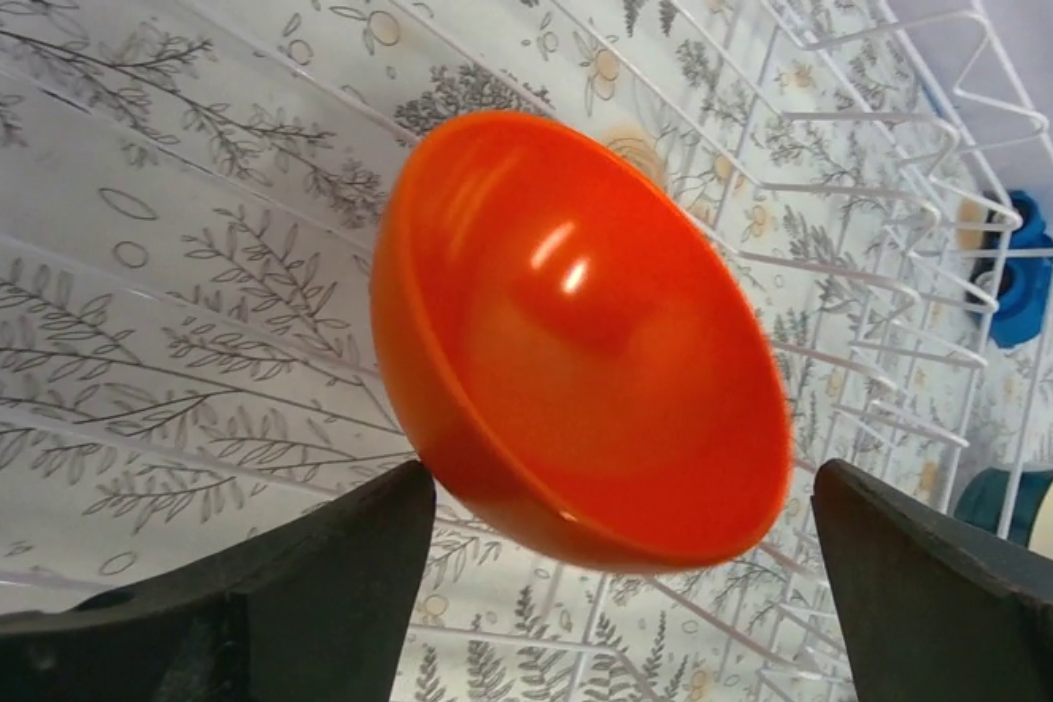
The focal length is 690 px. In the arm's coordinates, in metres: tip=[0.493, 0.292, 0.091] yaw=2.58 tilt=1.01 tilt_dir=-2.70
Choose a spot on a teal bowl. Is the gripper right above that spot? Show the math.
Teal bowl: at (1052, 493)
Where the gripper would land: (599, 467)
Error right in the image ≈ 0.369 m
Error up in the image ≈ -0.069 m
Image right, in the arm's axes = (cos(yaw), sin(yaw)) = (cos(2.58), sin(2.58)) = (-0.846, 0.533)
Image up, in the arm's axes = (-sin(yaw), cos(yaw)) = (-0.533, -0.846)
Move = error right × image right + error up × image up = 0.369 × (-0.846, 0.533) + (-0.069) × (-0.533, -0.846) = (-0.275, 0.255) m
New position = tip + move = (0.493, 0.292) + (-0.275, 0.255) = (0.218, 0.547) m
Length of the move = √((-0.275)² + 0.255²) = 0.375 m
Lined up (within 0.02 m)? 0.375 ≥ 0.02, so no
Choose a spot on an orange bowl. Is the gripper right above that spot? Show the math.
Orange bowl: at (578, 372)
Where the gripper would land: (599, 467)
Error right in the image ≈ 0.005 m, after correcting for the viewing angle (in raw pixels, the point is left of the landing spot)
Error up in the image ≈ 0.021 m
Image right, in the arm's axes = (cos(yaw), sin(yaw)) = (cos(2.58), sin(2.58)) = (-0.846, 0.533)
Image up, in the arm's axes = (-sin(yaw), cos(yaw)) = (-0.533, -0.846)
Move = error right × image right + error up × image up = 0.005 × (-0.846, 0.533) + 0.021 × (-0.533, -0.846) = (-0.015, -0.015) m
New position = tip + move = (0.493, 0.292) + (-0.015, -0.015) = (0.478, 0.277) m
Length of the move = √((-0.015)² + (-0.015)²) = 0.021 m
Lined up (within 0.02 m)? 0.021 ≥ 0.02, so no
